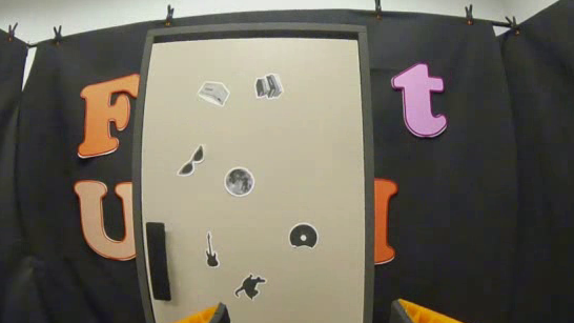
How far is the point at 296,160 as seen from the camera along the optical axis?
524 mm

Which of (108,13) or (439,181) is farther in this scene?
(108,13)

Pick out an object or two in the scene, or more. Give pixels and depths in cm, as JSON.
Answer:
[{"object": "shoe cabinet", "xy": [257, 215], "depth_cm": 51.7}, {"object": "dark vertical handle", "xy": [158, 260], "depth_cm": 49.3}]

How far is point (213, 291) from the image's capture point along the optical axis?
1.656 feet

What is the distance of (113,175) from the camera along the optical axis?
106.8cm

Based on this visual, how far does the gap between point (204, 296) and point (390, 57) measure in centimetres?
100.1

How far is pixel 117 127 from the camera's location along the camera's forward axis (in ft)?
3.535

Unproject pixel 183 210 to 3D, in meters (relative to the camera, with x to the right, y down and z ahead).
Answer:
(-0.162, 0.088, 0.517)

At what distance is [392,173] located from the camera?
105.2 cm

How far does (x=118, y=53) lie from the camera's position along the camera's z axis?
3.720 feet

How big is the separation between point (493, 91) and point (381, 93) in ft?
1.342

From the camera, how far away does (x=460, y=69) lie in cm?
105.7

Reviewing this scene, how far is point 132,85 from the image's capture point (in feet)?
3.568

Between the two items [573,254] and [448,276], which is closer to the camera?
[573,254]

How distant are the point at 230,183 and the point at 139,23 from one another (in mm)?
1025

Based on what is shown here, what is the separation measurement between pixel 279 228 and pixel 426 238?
0.698 m

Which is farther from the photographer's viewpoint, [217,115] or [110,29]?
[110,29]

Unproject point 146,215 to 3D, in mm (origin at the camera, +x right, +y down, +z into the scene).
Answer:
(-226, 97, 516)
